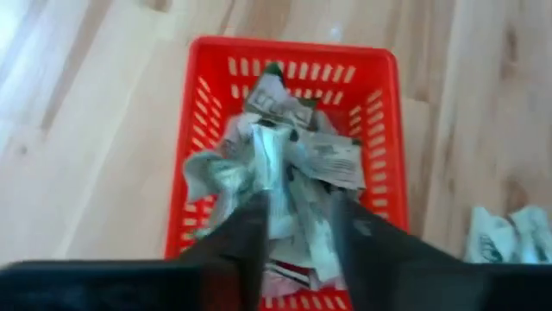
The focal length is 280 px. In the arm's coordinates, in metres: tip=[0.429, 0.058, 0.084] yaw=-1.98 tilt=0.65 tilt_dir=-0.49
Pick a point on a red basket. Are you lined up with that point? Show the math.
Red basket: at (289, 164)
Where the gripper would land if lowered vertically: (292, 216)
Error right in the picture ≈ -0.002 m
Error up in the picture ≈ 0.027 m
Picture right, in the arm's axes = (cos(yaw), sin(yaw)) = (cos(-1.98), sin(-1.98)) = (-0.398, -0.917)
Picture up, in the arm's axes = (-sin(yaw), cos(yaw)) = (0.917, -0.398)
Move = error right × picture right + error up × picture up = -0.002 × (-0.398, -0.917) + 0.027 × (0.917, -0.398) = (0.026, -0.009) m
Goal = tip + move = (0.429, 0.058) + (0.026, -0.009) = (0.455, 0.049) m
Length of the move = √(0.026² + (-0.009)²) = 0.028 m
Lined up (within 0.02 m)? 0.028 ≥ 0.02, so no
